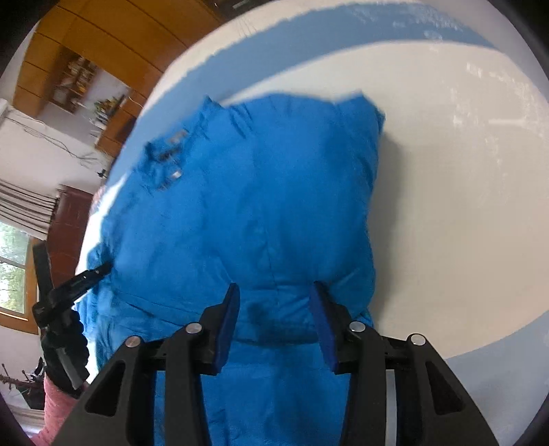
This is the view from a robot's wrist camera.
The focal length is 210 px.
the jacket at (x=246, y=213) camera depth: 0.15 meters.
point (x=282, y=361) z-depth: 0.12 meters.
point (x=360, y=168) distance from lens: 0.11 meters.
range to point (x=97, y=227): 0.47 meters.
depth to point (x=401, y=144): 0.14 meters.
